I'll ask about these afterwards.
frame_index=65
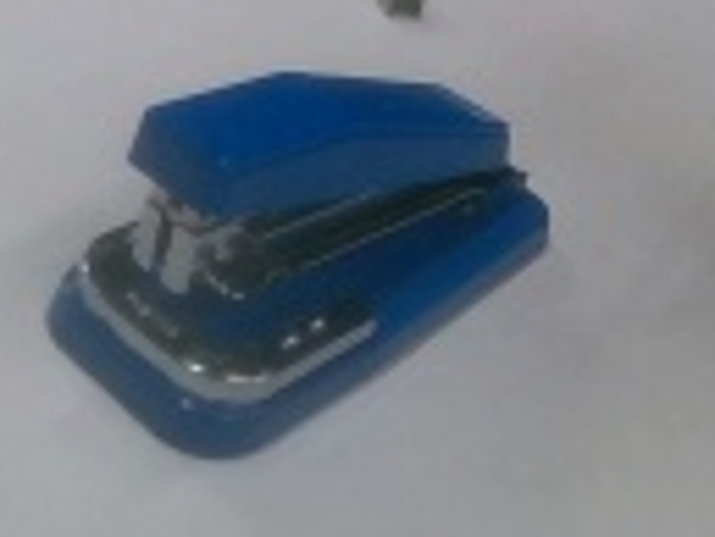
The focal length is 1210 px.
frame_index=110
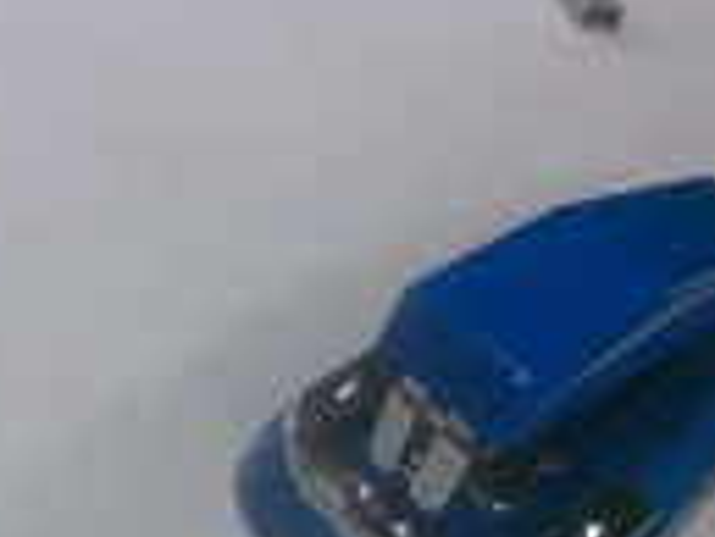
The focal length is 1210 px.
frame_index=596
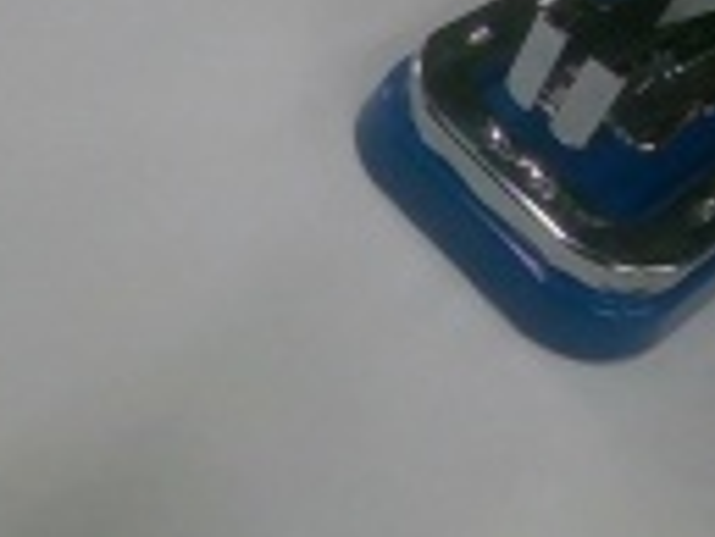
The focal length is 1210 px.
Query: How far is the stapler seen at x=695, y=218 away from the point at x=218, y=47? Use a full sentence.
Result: Going straight from the stapler seen at x=695, y=218 to the point at x=218, y=47 covers 8.1 centimetres.
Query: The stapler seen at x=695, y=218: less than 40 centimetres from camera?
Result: yes
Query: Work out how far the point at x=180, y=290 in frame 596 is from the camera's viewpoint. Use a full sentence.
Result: From the look of it, the point at x=180, y=290 in frame 596 is 17.4 centimetres from the camera.
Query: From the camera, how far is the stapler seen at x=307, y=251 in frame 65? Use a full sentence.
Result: The stapler seen at x=307, y=251 in frame 65 has a depth from the camera of 25.7 centimetres.
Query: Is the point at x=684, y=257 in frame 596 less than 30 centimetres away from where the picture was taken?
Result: yes
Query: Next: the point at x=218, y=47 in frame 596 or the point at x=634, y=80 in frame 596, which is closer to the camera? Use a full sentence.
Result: Of the point at x=218, y=47 in frame 596 and the point at x=634, y=80 in frame 596, the lower depth value goes to the point at x=634, y=80 in frame 596.
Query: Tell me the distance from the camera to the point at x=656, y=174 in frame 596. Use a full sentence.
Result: The point at x=656, y=174 in frame 596 has a depth from the camera of 18.5 centimetres.
